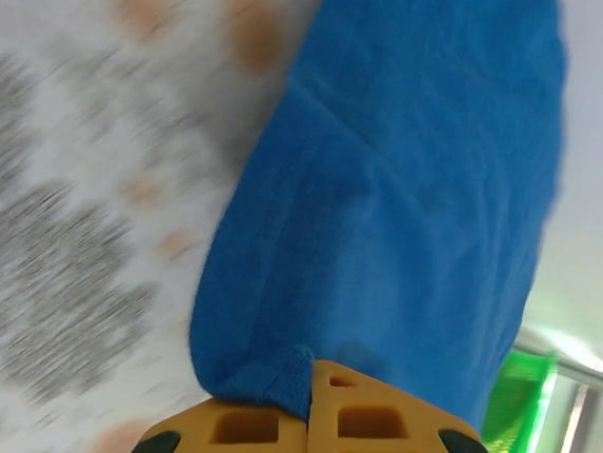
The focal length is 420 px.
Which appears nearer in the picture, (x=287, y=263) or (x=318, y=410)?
(x=318, y=410)

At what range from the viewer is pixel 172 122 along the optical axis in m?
0.169

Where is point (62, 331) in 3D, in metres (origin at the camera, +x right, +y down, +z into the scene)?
(-0.090, 0.039, 0.153)

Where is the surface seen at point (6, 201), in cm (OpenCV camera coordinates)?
(-9.4, -0.8, 13.0)

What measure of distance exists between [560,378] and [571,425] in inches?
4.04

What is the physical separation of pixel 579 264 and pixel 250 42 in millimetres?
660

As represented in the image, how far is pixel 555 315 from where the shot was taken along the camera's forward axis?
2.566ft

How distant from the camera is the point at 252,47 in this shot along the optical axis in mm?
192

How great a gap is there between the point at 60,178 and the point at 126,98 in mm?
38

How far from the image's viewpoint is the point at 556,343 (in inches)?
33.66

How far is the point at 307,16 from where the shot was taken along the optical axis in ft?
0.704

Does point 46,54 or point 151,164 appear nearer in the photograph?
point 46,54

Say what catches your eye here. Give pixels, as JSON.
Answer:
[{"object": "blue fabric", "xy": [409, 188]}]

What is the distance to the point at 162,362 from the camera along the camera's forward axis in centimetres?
19.3

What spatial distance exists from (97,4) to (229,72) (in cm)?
6.0

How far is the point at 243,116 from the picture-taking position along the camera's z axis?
0.197 metres

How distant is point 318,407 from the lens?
0.230ft

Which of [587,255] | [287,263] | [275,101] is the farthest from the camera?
[587,255]
